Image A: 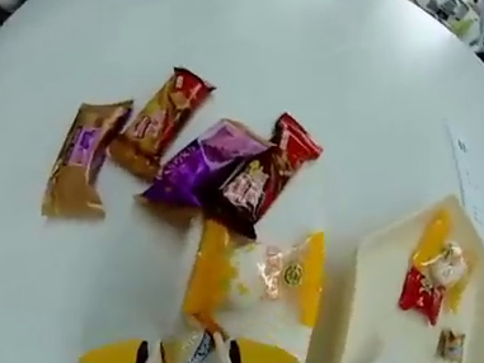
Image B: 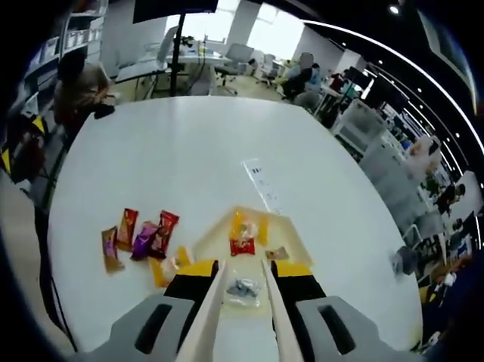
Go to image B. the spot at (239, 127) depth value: 538 millimetres
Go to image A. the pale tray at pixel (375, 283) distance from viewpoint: 151 millimetres
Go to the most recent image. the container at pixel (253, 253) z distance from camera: 272 millimetres
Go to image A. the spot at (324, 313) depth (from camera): 143 millimetres
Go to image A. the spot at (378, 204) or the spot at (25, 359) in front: The spot at (25, 359)
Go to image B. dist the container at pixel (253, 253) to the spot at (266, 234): 45 millimetres
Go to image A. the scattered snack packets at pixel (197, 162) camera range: 145 millimetres
